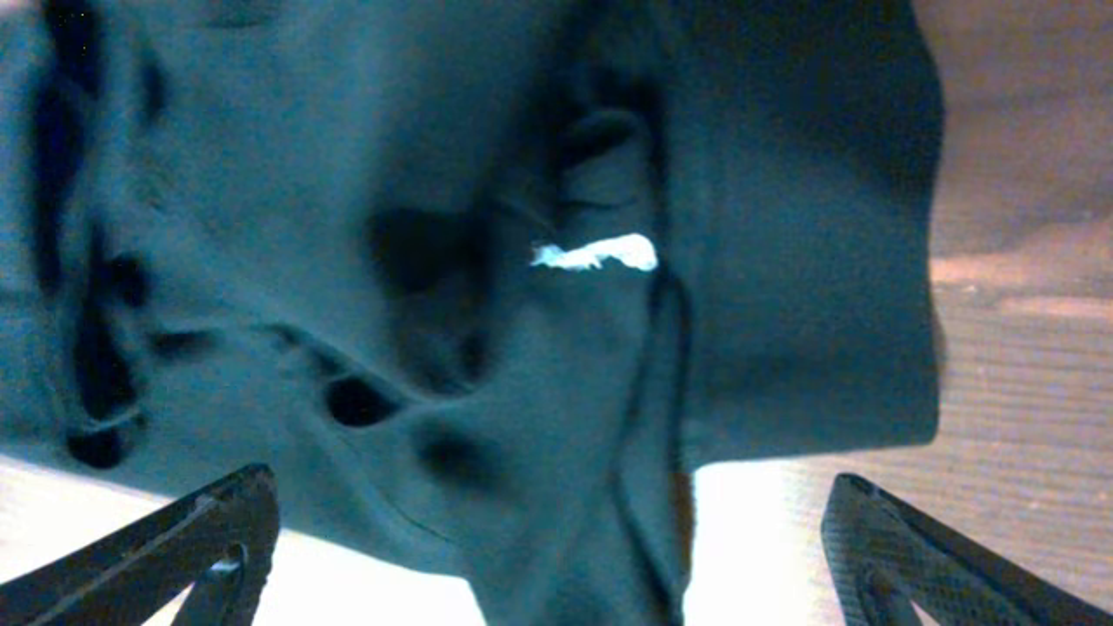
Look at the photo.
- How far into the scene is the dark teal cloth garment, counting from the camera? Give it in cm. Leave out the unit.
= 15.3
